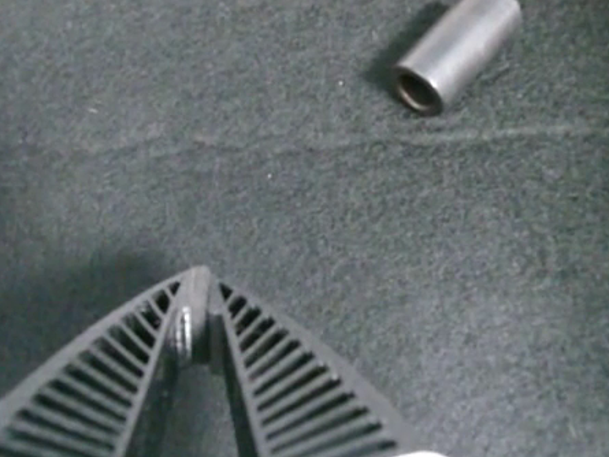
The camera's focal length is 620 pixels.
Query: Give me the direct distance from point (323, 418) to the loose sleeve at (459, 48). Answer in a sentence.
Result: Point (323, 418) and the loose sleeve at (459, 48) sit about 4.5 in from each other.
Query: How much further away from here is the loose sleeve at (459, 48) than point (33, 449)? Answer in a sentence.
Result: Measured from the camera, the loose sleeve at (459, 48) sits behind point (33, 449) by 3.5 in.
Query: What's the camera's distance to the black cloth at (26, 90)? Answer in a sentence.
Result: From the viewpoint of this photo, the black cloth at (26, 90) is 6.9 in away.
